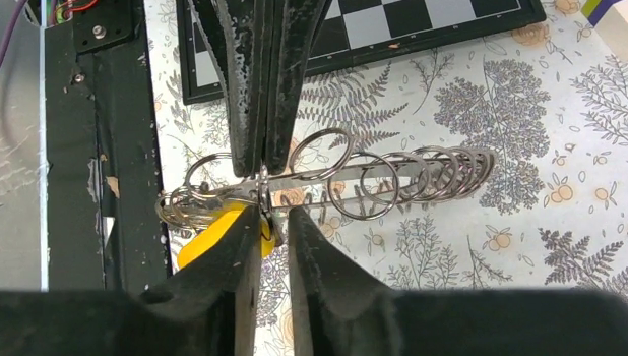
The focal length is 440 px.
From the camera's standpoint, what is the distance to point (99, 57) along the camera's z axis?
17.64 inches

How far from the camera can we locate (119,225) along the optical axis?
39.8cm

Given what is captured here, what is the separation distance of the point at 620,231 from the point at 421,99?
175 millimetres

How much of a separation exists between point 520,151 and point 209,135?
10.49 inches

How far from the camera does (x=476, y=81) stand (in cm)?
38.3

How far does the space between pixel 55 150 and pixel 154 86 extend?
4.79 inches

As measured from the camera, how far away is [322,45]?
390mm

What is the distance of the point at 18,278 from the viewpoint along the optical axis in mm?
398

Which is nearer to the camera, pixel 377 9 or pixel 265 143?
pixel 265 143

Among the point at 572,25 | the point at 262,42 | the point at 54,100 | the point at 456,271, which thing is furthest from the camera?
the point at 54,100

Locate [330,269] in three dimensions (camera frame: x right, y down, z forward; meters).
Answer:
(0.003, 0.019, 0.092)

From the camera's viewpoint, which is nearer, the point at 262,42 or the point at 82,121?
the point at 262,42

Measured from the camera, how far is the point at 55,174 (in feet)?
1.373

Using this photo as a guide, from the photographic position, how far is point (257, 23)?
4.12 inches

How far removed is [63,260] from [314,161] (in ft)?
0.828

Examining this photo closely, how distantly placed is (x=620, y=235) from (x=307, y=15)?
1.089 feet

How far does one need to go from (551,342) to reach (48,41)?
22.09 inches

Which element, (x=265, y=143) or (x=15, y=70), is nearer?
(x=265, y=143)

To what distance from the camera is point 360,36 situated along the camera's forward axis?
38.7cm

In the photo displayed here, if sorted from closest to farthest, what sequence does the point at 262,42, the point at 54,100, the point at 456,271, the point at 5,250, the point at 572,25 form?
1. the point at 262,42
2. the point at 456,271
3. the point at 572,25
4. the point at 5,250
5. the point at 54,100

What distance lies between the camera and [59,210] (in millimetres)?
408

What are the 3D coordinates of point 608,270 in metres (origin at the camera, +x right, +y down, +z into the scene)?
(0.210, 0.065, 0.334)

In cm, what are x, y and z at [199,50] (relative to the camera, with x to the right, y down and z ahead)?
(-11.0, -12.2, 40.9)
